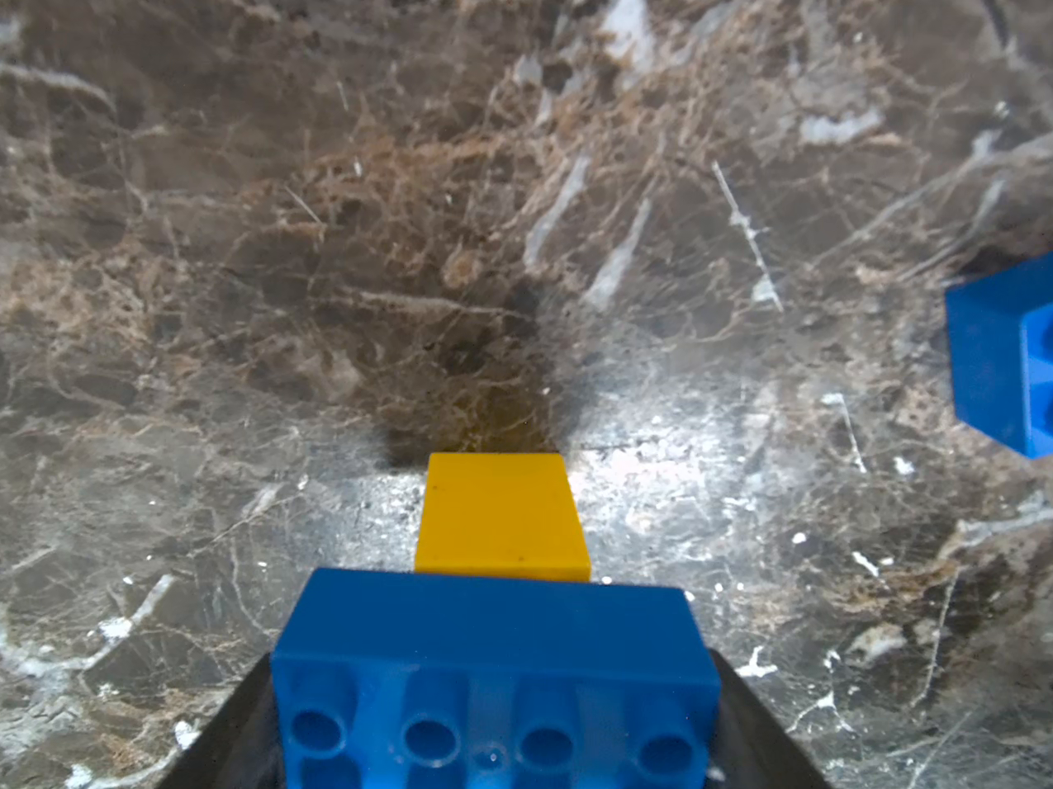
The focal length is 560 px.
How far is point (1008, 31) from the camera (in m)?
0.106
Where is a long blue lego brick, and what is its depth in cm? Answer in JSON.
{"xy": [495, 721], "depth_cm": 8.0}
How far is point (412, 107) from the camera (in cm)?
10.8
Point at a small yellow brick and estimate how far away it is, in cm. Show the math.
Position in the image: (504, 519)
Edge pixels: (423, 509), (579, 519)
Size in the image = √((579 − 423)² + (519 − 509)²) = 156 px
True size ≈ 3.1 cm
Depth = focal length × true size / size in the image = 560 × 3.1 / 156 = 11.1 cm
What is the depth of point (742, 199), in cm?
11.5
